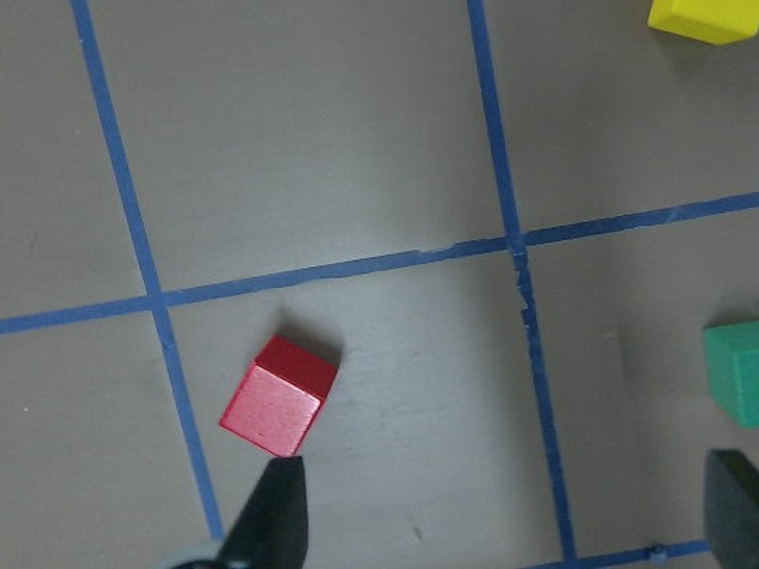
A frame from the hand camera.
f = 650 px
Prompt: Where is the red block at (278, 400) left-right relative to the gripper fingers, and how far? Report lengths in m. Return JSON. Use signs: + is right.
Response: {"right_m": -0.11}

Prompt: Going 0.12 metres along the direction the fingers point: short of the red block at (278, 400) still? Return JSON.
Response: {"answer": true}

